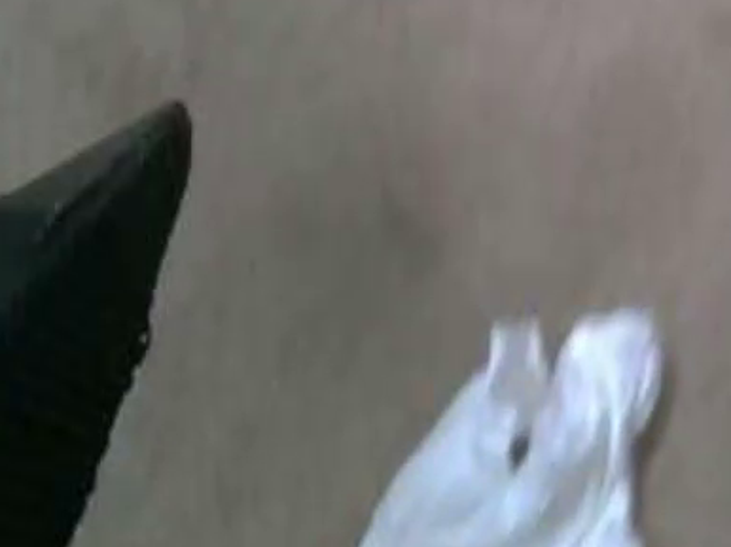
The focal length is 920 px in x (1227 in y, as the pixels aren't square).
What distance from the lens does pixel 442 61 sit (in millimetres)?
287

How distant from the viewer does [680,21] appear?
0.892 feet

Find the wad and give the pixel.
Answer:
(510,521)

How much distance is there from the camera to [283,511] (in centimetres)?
24.6

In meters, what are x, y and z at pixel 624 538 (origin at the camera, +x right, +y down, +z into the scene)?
(0.061, 0.046, 0.219)

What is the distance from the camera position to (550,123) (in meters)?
0.27

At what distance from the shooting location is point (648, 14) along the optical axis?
10.84 inches

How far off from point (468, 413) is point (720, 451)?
62mm

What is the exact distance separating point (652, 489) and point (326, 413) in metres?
0.08

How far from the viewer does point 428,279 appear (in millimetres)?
259

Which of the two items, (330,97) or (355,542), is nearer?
(355,542)

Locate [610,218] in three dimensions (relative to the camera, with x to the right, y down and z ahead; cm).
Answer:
(6.8, -1.2, 25.2)

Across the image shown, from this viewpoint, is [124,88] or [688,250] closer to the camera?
[688,250]

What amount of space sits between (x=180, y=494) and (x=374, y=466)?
0.165 ft

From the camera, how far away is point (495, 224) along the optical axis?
26.0cm

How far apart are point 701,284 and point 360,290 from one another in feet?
0.30

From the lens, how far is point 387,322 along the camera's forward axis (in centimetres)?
25.7
